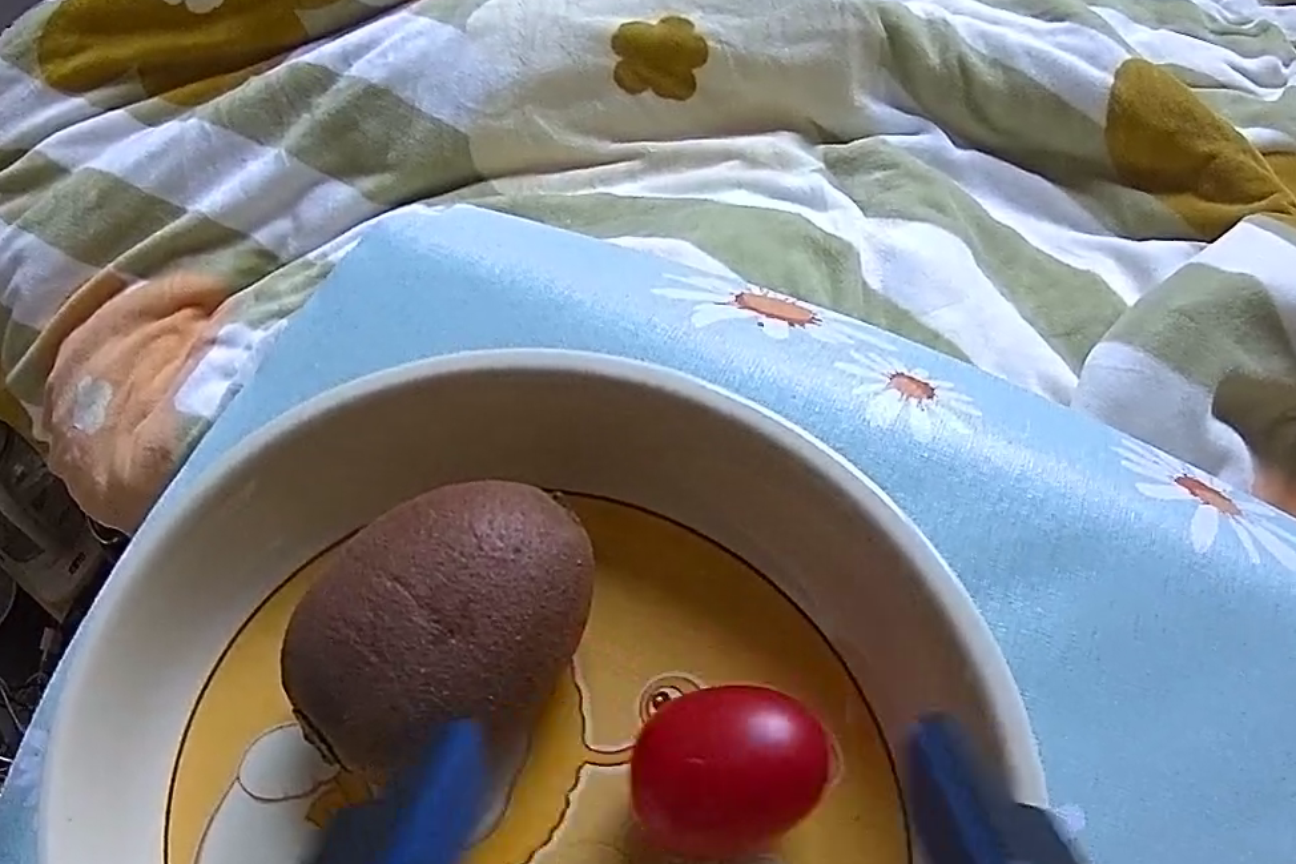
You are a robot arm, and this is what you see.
<question>Which way, left or right in the camera's view, would the brown kiwi move if kicked on the side turned away from the red cherry tomato at (732,766)?</question>
<answer>Right</answer>
<question>With x increasing rightward in the image, would sorting the list [the brown kiwi, the red cherry tomato at (732,766)] by descending x leave it unchanged?</question>
<answer>No</answer>
